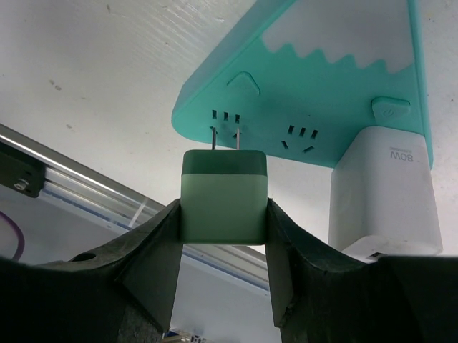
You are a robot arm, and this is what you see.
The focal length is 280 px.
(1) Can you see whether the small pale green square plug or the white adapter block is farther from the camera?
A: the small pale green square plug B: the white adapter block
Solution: A
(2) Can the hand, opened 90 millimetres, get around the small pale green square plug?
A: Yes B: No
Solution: A
